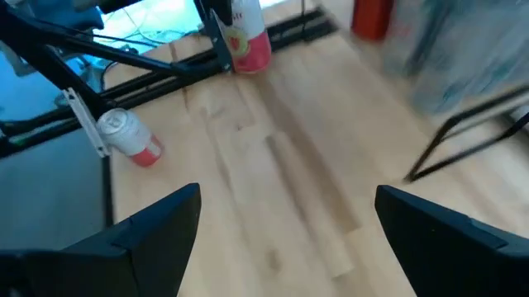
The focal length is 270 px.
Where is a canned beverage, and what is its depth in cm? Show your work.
Location: (127, 134)
Opposite edges: (106, 112), (152, 163)
Size in pixels = √((152 - 106)² + (163 - 112)²) = 69 px
True size ≈ 12.6 cm
Depth = focal length · true size / size in pixels = 270 · 12.6 / 69 = 49.3 cm
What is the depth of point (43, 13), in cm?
147.0
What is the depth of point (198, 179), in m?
0.515
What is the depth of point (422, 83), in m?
0.323
